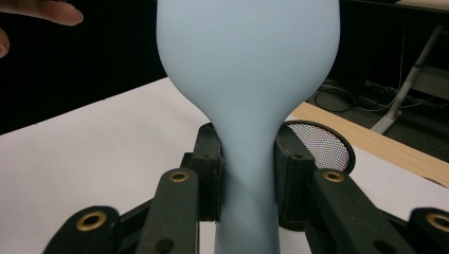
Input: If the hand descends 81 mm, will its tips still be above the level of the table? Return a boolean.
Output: true
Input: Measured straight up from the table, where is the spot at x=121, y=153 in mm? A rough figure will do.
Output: 0 mm
